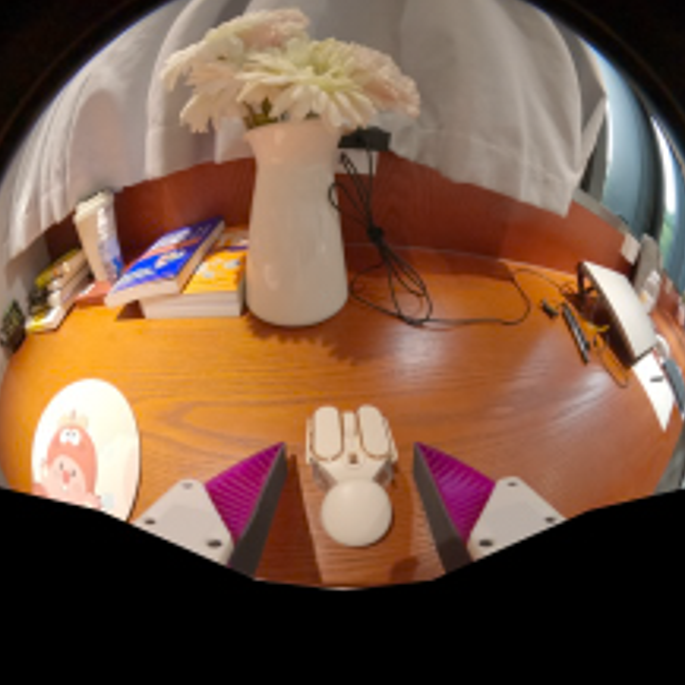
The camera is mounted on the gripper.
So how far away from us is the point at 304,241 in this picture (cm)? 26.1 cm
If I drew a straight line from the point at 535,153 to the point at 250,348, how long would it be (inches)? 19.2 in
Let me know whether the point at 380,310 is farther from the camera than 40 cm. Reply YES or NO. NO
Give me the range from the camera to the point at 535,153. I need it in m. 0.255 m
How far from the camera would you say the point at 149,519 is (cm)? 6.3 cm
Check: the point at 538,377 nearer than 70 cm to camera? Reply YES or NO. YES
